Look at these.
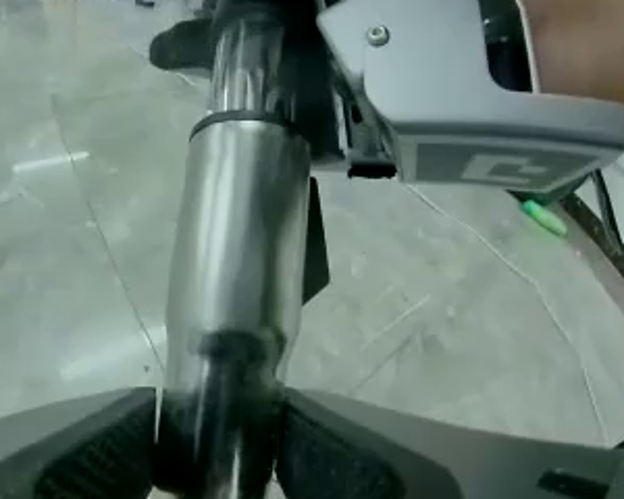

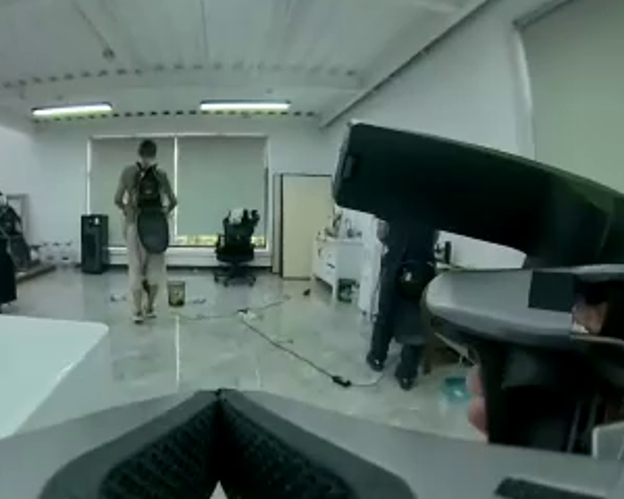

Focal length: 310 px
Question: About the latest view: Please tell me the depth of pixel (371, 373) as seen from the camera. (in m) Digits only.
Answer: 2.307

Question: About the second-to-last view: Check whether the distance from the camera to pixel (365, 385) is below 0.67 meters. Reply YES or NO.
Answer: YES

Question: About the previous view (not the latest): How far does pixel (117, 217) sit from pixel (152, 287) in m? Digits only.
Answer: 0.144

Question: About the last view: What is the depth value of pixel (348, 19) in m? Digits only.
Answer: 2.568

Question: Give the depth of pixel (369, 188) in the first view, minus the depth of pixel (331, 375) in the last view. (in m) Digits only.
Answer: -1.442

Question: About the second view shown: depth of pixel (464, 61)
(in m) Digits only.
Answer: 2.447

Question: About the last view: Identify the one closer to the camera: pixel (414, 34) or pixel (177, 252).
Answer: pixel (414, 34)

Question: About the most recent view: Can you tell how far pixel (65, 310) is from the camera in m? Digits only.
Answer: 2.633

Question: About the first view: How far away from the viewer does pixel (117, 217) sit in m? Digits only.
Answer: 0.429

